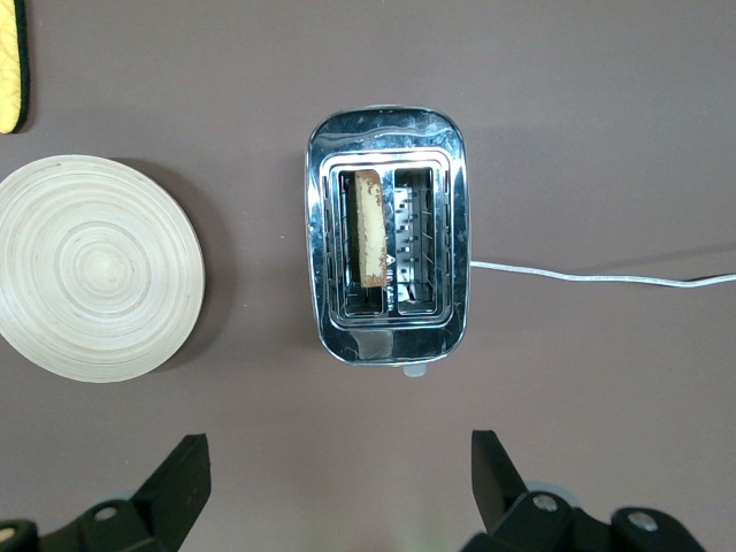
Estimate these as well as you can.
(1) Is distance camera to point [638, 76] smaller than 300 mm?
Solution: No.
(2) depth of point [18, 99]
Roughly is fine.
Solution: 569 mm.
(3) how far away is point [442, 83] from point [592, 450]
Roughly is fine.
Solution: 561 mm.
